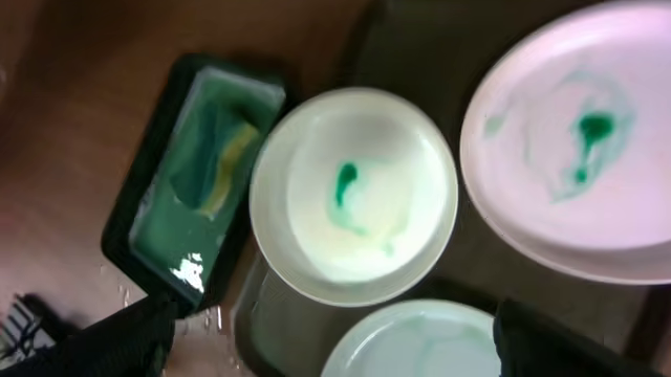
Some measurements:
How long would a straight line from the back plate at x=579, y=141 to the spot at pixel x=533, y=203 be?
~5.6cm
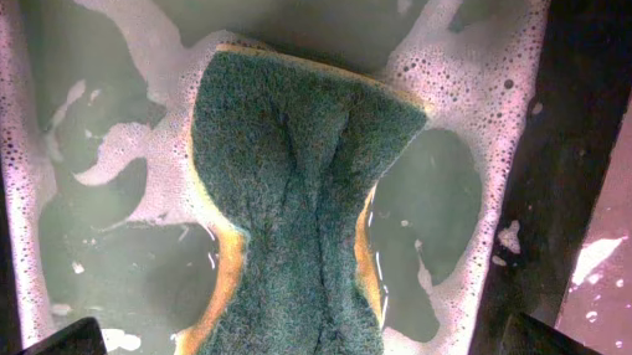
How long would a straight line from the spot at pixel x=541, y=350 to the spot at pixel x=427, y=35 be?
~8.7cm
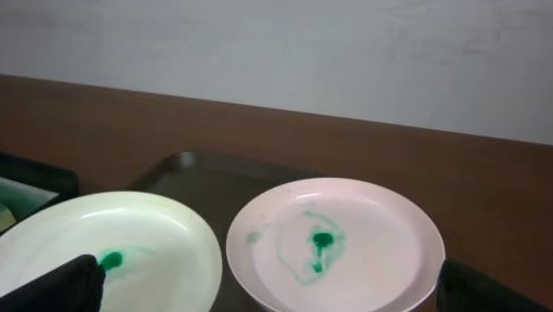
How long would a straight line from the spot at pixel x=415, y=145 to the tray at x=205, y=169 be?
~31.8cm
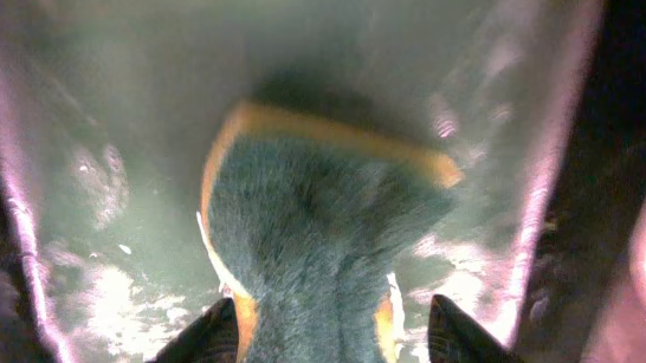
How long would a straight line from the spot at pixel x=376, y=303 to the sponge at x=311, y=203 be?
~3.8cm
